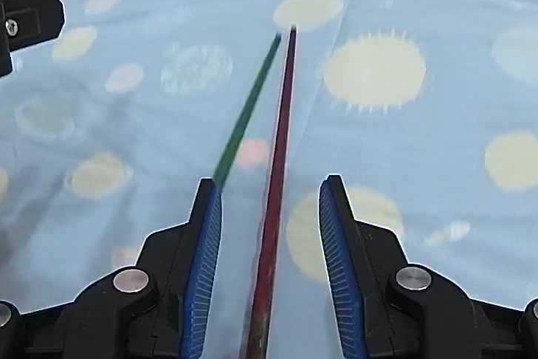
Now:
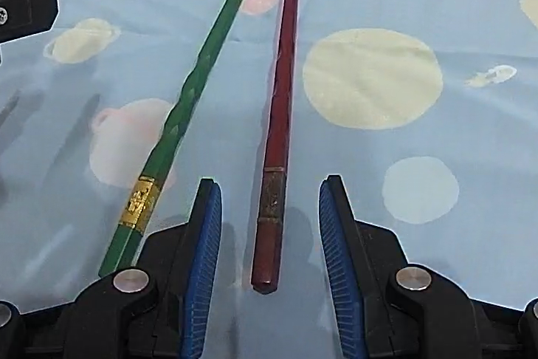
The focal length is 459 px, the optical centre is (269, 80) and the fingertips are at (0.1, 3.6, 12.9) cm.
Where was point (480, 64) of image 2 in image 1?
[439, 222]
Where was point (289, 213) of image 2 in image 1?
[271, 350]
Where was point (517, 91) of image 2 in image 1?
[469, 249]
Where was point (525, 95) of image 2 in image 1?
[476, 253]
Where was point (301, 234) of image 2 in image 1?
out of view
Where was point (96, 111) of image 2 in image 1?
[110, 247]
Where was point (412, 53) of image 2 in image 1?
[381, 212]
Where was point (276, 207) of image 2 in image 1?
[260, 344]
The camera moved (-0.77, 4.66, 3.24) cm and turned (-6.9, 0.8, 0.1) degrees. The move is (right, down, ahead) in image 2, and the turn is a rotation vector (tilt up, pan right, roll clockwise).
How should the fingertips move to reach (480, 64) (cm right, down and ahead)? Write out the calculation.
Same point in image 1: (439, 222)
Lens distortion: too large to triangulate
Estimated depth ~ 16.3 cm
Right of the camera ~ 8.1 cm
Down from the camera ~ -0.6 cm
From the fingertips = (right, down, depth) - fingertips = (8.1, -0.6, 16.3) - (0.1, 3.6, 12.9) = (8.0, -4.2, 3.4) cm
Between the fingers? no
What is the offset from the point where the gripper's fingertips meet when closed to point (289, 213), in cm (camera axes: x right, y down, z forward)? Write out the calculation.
Same point in image 1: (271, 350)
Lens distortion: too large to triangulate
Estimated depth ~ 14.0 cm
Right of the camera = (x - centre x) * depth / focal length = (289 - 269) * 14.0 / 459 = 0.6 cm
Down from the camera = (y - centre y) * depth / focal length = (213 - 80) * 14.0 / 459 = 4.1 cm
From the fingertips = (right, down, depth) - fingertips = (0.6, 4.1, 14.0) - (0.1, 3.6, 12.9) = (0.5, 0.5, 1.1) cm
Between the fingers? maybe
